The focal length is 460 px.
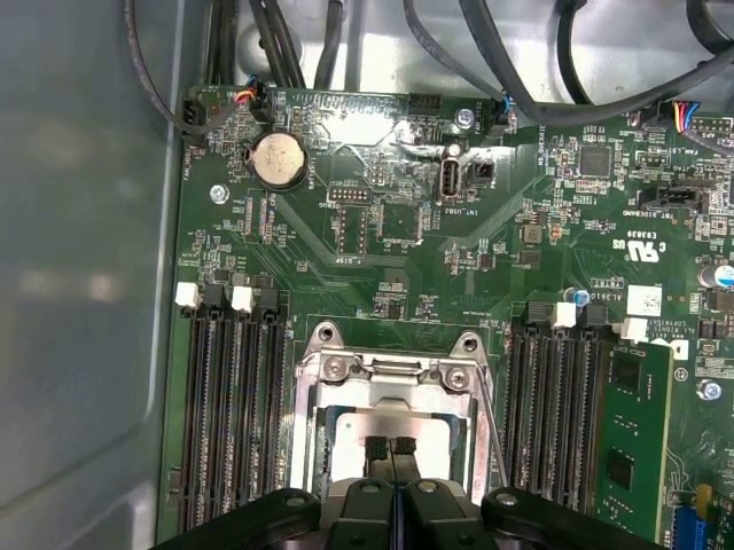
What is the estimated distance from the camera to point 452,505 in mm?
103

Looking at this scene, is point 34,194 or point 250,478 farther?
point 250,478

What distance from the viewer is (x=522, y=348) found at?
17.4cm

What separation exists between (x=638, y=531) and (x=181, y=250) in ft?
0.62

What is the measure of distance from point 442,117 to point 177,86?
103 mm

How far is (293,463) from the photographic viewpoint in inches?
6.94

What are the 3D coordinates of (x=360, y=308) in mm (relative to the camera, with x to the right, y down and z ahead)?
(-1, 11, 178)

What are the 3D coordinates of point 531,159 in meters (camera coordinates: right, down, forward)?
(0.065, -0.047, 0.176)

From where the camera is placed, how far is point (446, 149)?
0.17 metres

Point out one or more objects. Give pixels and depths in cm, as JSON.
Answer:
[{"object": "coin battery", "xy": [279, 159], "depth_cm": 17.4}, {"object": "silvery cpu cover", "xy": [390, 372], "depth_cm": 17.1}, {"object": "green memory module", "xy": [631, 447], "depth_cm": 15.2}]

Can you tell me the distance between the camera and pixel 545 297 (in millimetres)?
175

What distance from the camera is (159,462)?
0.18 m

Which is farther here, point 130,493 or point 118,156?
point 130,493

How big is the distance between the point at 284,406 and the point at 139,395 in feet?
0.17

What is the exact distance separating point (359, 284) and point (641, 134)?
0.12m

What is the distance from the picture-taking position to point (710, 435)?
17.3 cm

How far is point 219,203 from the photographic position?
7.06 inches
